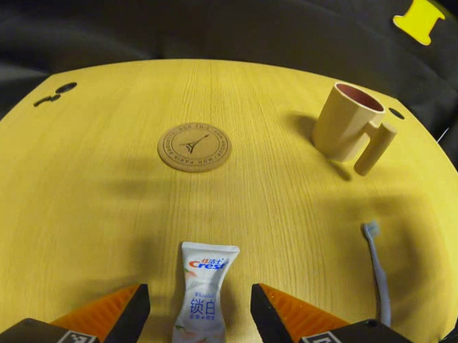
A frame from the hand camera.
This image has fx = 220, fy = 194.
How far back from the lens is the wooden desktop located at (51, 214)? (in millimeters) 194 mm
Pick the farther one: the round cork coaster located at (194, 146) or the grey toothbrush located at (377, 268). the round cork coaster
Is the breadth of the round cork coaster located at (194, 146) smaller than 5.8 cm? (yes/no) no
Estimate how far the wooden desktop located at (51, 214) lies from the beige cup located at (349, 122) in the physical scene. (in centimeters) 35.8 cm
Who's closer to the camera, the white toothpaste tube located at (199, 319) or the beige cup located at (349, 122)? the white toothpaste tube
